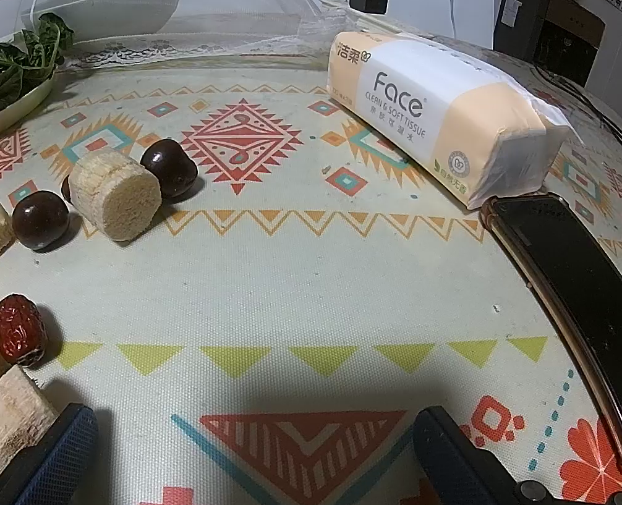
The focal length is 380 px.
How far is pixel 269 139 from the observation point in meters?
0.219

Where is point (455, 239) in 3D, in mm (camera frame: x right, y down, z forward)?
(71, -8, 178)

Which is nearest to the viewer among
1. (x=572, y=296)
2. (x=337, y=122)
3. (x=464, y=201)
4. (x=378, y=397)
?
(x=378, y=397)

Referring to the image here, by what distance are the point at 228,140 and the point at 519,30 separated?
4.378 ft

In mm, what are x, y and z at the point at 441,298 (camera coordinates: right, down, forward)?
(55, 18, 151)

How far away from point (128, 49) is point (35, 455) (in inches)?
13.96

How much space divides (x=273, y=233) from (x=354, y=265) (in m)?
0.038

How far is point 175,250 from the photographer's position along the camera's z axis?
152mm

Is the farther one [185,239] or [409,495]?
[185,239]

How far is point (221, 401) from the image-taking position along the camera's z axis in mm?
111

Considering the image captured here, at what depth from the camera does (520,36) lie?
1014 mm

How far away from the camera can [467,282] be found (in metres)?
0.159

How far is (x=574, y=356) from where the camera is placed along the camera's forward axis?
13.9cm

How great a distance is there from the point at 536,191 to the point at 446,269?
11.5cm

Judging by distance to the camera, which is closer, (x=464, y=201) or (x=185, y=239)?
(x=185, y=239)

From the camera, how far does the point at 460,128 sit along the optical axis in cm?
17.0

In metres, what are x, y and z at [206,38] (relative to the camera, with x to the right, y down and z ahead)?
(-0.086, -0.197, 0.297)

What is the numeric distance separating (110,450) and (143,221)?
0.095 metres

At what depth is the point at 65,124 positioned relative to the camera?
0.740ft

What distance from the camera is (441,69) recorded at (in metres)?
0.184

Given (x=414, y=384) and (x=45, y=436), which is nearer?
(x=45, y=436)

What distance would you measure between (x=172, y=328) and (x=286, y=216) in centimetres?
7.4

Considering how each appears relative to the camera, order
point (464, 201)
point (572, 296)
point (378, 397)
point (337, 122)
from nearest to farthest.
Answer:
1. point (378, 397)
2. point (572, 296)
3. point (464, 201)
4. point (337, 122)
